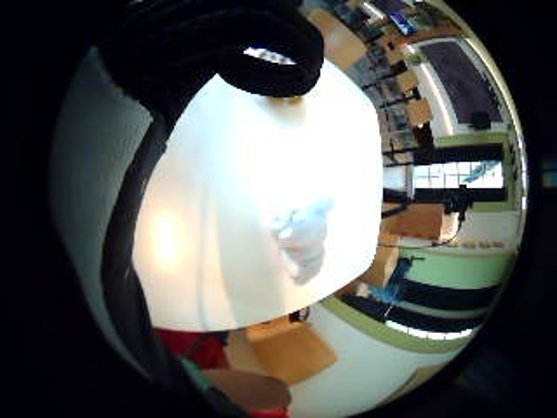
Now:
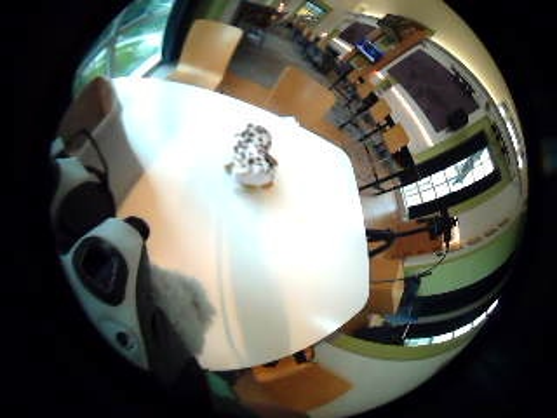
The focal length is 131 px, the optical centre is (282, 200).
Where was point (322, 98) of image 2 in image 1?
[353, 44]
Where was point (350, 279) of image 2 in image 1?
[362, 234]
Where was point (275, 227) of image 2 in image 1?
[291, 142]
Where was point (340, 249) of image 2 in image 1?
[358, 195]
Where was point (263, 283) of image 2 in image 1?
[268, 211]
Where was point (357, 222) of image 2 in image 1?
[377, 173]
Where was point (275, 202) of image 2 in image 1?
[294, 115]
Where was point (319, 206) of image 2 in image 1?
[343, 137]
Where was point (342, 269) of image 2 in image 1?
[356, 218]
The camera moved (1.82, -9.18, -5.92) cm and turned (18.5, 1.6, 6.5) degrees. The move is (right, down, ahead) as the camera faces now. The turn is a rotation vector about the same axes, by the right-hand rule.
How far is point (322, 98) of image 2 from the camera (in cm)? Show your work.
Same point in image 1: (353, 44)
Lens distortion: too large to triangulate
Estimated depth ≈ 67.0 cm
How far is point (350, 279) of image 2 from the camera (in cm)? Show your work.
Same point in image 1: (362, 234)
Lens distortion: too large to triangulate
Estimated depth ≈ 39.8 cm
